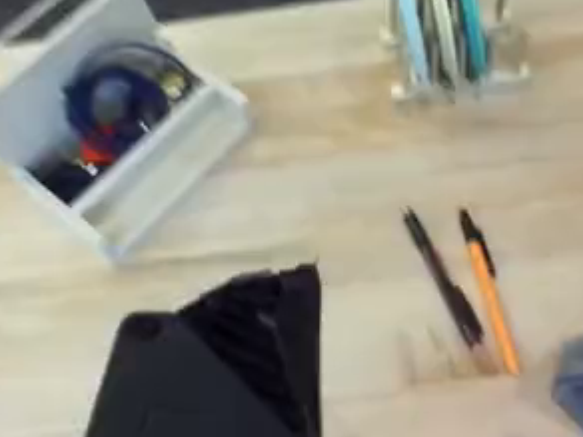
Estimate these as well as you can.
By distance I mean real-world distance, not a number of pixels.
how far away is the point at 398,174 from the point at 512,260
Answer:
12cm
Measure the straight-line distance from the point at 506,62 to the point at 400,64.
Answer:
10cm
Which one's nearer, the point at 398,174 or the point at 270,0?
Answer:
the point at 398,174
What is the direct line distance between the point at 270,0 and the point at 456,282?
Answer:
150cm
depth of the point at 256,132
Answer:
68cm
